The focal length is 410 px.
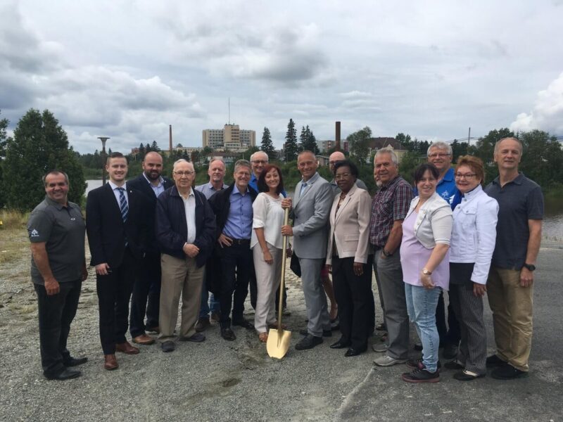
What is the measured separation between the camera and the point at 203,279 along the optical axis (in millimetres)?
4746

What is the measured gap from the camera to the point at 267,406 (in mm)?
3291

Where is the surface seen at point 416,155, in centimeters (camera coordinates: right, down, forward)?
(1792, -744, 5506)

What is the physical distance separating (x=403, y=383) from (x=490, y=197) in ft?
5.82

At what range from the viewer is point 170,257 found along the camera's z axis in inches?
177

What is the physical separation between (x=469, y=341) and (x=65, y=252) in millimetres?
3709

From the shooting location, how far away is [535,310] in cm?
571

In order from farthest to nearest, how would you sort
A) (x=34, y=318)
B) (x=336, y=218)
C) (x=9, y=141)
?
(x=9, y=141) > (x=34, y=318) > (x=336, y=218)

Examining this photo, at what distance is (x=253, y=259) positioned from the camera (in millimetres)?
4922

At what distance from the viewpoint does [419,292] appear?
11.5 ft

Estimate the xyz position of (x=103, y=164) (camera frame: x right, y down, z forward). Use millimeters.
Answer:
(-10452, -2701, 24266)

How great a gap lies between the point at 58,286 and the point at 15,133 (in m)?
20.2

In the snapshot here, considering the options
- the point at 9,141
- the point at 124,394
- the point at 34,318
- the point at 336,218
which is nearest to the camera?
the point at 124,394

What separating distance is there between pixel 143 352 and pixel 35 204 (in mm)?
18926

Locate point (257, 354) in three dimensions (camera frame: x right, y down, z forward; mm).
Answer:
(-257, 1524, 4387)

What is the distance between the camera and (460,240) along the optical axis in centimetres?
351

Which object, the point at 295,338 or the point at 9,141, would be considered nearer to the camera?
the point at 295,338

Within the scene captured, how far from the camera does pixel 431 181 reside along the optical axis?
136 inches

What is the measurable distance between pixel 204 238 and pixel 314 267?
4.09 ft

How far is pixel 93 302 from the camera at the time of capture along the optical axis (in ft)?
21.7

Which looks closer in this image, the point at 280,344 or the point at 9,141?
the point at 280,344

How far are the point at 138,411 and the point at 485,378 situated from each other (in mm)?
2967

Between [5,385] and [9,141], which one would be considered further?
[9,141]
